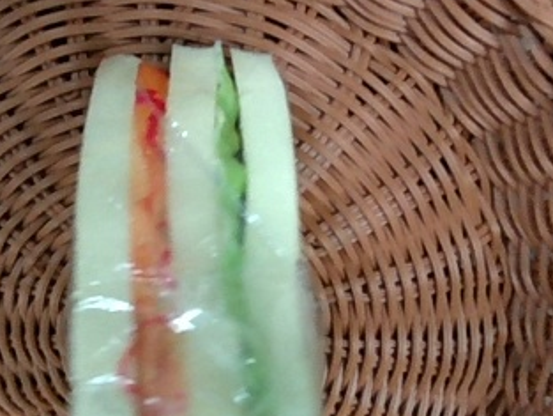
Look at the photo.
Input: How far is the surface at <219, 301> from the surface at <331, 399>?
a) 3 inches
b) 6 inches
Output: a
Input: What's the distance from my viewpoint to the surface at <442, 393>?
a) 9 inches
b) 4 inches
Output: a
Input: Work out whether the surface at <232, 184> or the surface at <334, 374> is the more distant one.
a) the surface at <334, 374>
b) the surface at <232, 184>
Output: a
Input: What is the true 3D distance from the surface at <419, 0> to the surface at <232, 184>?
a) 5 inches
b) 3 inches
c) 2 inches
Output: b
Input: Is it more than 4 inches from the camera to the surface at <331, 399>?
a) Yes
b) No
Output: a
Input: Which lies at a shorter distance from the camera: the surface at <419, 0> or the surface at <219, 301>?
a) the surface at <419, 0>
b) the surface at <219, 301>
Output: b
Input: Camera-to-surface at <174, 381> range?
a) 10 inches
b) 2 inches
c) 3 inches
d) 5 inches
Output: d
